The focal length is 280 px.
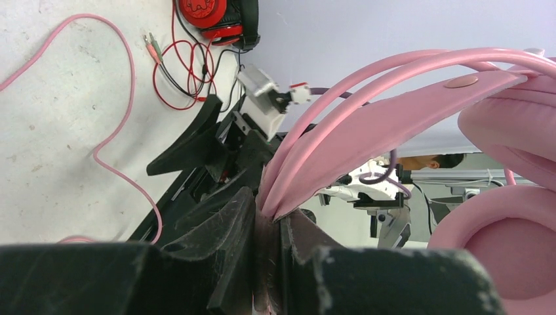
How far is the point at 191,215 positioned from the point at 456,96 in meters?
0.253

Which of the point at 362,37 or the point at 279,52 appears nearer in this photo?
the point at 362,37

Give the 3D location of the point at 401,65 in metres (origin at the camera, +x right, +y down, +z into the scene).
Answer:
(0.053, -0.040, 0.119)

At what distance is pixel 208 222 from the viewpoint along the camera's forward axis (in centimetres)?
9.5

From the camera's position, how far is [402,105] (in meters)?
0.112

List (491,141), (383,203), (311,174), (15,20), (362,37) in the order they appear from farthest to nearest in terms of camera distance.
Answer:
(362,37), (383,203), (15,20), (491,141), (311,174)

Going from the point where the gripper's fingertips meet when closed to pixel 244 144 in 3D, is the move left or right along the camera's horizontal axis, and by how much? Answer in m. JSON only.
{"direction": "left", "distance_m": 0.031}

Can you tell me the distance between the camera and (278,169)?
0.113 metres

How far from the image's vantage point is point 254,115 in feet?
1.060

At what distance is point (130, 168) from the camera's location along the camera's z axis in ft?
1.386

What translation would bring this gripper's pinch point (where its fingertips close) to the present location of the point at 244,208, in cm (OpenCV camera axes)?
(-0.7, 0.1, -4.0)

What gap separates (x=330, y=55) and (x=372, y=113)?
25.77 inches

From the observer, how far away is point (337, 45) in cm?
69.2

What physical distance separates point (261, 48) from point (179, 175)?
0.418 metres

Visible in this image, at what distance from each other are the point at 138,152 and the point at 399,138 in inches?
16.53

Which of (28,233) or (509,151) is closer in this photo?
(509,151)

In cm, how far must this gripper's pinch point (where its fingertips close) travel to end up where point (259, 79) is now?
17.0

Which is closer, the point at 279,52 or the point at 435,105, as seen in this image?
the point at 435,105

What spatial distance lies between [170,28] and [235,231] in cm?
51.9

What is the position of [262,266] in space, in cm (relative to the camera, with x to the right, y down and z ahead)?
(-0.5, 4.0, 10.8)

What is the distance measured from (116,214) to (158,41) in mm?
291

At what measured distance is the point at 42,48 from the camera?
1.023 feet

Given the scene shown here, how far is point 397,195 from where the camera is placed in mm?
615

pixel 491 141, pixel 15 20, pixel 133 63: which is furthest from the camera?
pixel 133 63

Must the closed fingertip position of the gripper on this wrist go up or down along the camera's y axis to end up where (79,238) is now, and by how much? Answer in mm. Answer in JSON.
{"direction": "down", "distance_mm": 80}

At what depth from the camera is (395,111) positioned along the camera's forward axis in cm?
11.1

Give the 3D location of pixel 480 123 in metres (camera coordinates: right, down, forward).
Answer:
(0.100, -0.019, 0.138)
